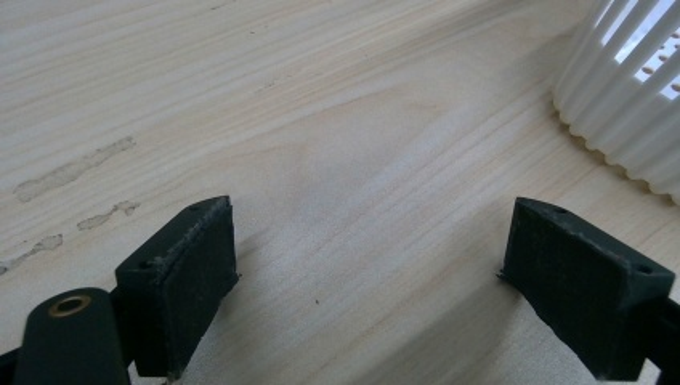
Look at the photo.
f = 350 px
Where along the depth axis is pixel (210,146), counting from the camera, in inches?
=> Roughly 6 in
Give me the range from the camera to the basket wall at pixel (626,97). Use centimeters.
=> Roughly 14 cm
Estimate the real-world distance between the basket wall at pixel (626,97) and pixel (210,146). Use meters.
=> Roughly 0.18 m
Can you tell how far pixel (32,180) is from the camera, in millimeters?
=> Roughly 152 mm
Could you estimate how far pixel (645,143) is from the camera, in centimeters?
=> Roughly 15 cm
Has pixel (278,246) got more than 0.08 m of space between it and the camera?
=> Yes
